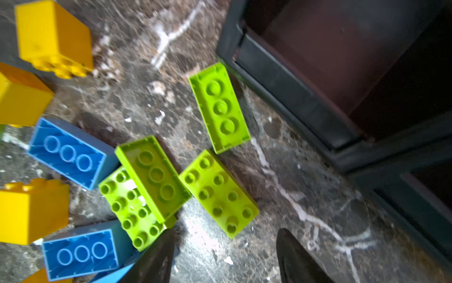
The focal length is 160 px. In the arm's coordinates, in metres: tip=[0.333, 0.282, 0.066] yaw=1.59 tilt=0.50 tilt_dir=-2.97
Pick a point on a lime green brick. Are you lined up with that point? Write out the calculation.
Lime green brick: at (142, 156)
Going straight down, the gripper lands at: (225, 217)
Error right in the image ≈ -0.070 m
Error up in the image ≈ 0.043 m
Image right, in the arm's axes = (cos(yaw), sin(yaw)) = (cos(1.59), sin(1.59)) = (-0.019, 1.000)
Image up, in the arm's axes = (-sin(yaw), cos(yaw)) = (-1.000, -0.019)
Move = error right · image right + error up · image up = -0.070 · (-0.019, 1.000) + 0.043 · (-1.000, -0.019) = (-0.042, -0.071) m
Goal = tip + move = (0.333, 0.282) + (-0.042, -0.071) = (0.291, 0.211) m
Length of the move = √((-0.042)² + (-0.071)²) = 0.082 m
Lined up (within 0.02 m)? 0.082 ≥ 0.02, so no
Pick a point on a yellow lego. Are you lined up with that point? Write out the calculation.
Yellow lego: at (54, 38)
Going straight down, the gripper lands at: (225, 217)
Error right in the image ≈ -0.128 m
Error up in the image ≈ 0.127 m
Image right, in the arm's axes = (cos(yaw), sin(yaw)) = (cos(1.59), sin(1.59)) = (-0.019, 1.000)
Image up, in the arm's axes = (-sin(yaw), cos(yaw)) = (-1.000, -0.019)
Move = error right · image right + error up · image up = -0.128 · (-0.019, 1.000) + 0.127 · (-1.000, -0.019) = (-0.125, -0.130) m
Goal = tip + move = (0.333, 0.282) + (-0.125, -0.130) = (0.208, 0.152) m
Length of the move = √((-0.125)² + (-0.130)²) = 0.180 m
Lined up (within 0.02 m)? 0.180 ≥ 0.02, so no
